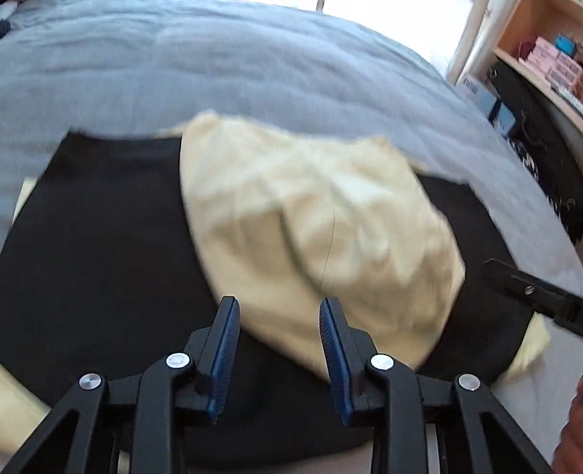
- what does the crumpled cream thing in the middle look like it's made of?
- it looks like soft fabric.
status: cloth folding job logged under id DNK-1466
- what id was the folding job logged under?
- it was logged under DNK-1466.
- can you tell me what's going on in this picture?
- a black and cream piece of fabric is lying loosely folded on a grayish-blue cloth surface, with dark gripper fingers reaching in from the bottom. another dark gripper part pokes in from the right, and there's a shelf with some small items in the top right corner.
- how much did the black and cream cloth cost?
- i can't tell what it cost from a photo.
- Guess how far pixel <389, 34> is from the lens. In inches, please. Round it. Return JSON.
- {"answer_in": 40}
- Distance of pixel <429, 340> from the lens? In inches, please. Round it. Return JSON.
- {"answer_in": 8}
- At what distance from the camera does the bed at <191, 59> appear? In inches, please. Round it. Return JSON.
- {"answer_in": 15}
